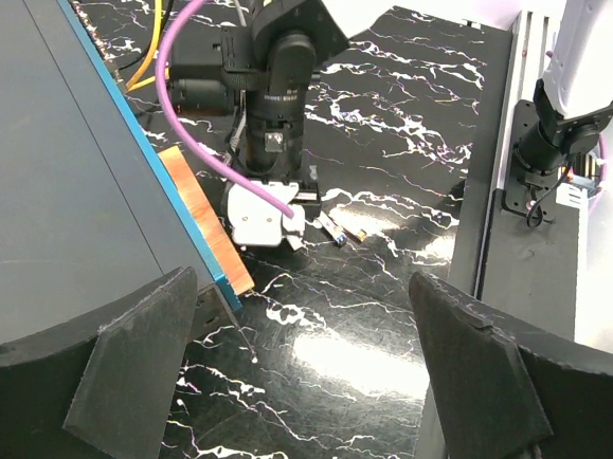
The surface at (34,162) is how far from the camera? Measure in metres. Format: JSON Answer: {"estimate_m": 0.180}
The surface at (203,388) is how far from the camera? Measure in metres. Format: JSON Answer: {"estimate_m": 0.453}
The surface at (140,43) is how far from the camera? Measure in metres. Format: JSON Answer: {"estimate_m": 0.641}
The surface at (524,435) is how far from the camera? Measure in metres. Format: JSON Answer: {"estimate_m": 0.072}
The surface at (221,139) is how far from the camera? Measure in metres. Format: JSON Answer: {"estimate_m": 0.581}
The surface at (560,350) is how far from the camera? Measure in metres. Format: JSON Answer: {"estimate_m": 0.071}
